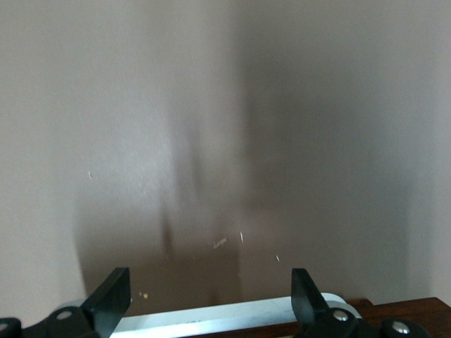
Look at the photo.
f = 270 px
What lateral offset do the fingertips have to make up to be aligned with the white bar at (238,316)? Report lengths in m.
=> 0.017 meters to the right.
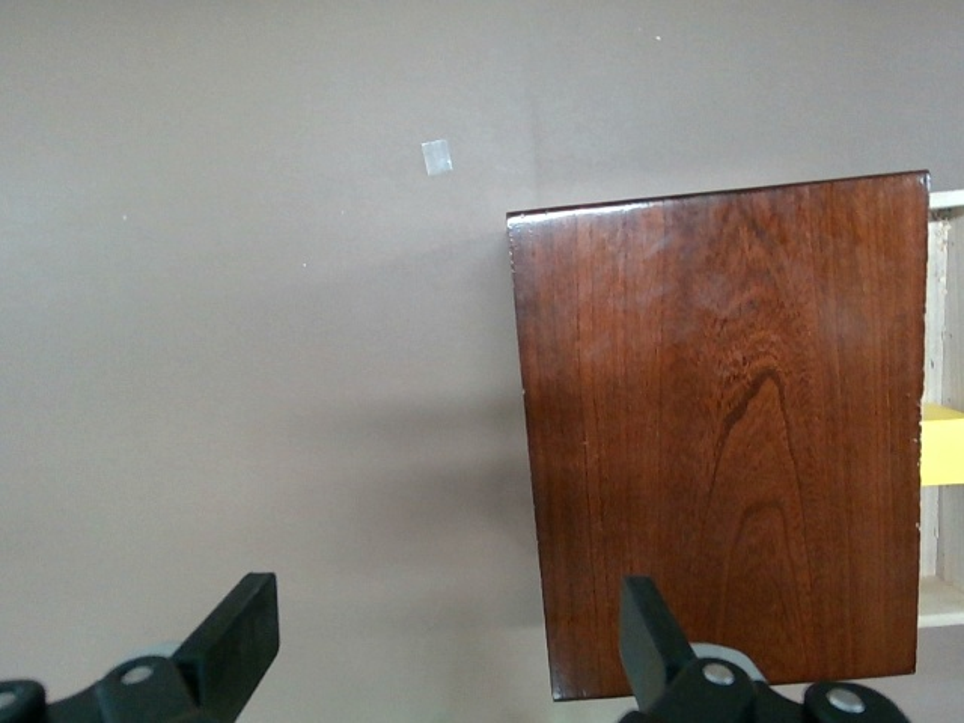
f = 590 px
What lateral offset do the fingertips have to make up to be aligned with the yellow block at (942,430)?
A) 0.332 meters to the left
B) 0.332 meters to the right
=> B)
